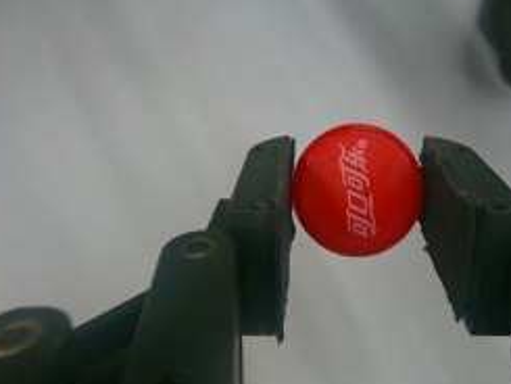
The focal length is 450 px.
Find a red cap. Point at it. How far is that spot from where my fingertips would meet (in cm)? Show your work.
Where the fingertips would meet: at (351, 182), depth ≈ 11.2 cm
Red cap: at (357, 190), depth ≈ 9.6 cm
Forward = object depth − fingertip depth = 9.6 − 11.2 = -1.6 cm
Right of the fingertips ≈ 0.0 cm
Down from the fingertips ≈ 0.1 cm
Distance = √(forward² + right² + down²) = √((-1.6)² + 0.0² + 0.1²) = 1.6 cm
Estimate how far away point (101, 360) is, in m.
0.062
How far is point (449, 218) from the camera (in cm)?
8.7
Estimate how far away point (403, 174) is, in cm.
9.9
